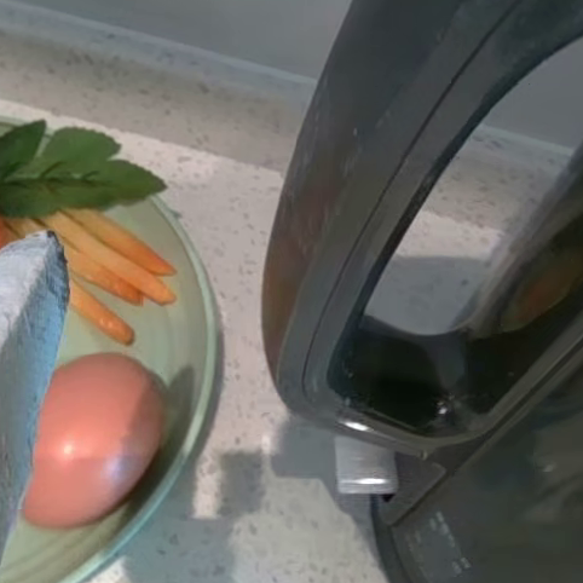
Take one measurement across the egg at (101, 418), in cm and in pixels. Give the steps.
Physical size ≈ 5.5 cm
Opposite edges: (84, 525), (113, 353)
Size in the image = √((113 − 84)² + (525 − 353)²) = 174 px
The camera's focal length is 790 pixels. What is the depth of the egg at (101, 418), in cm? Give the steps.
Depth = focal length × physical size / size in the image = 790 × 5.5 / 174 = 25.0 cm
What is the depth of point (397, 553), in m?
0.250
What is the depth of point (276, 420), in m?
0.296
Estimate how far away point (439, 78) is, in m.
0.095
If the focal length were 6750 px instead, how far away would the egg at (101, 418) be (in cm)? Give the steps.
Depth = focal length × physical size / size in the image = 6750 × 5.5 / 174 = 213.4 cm
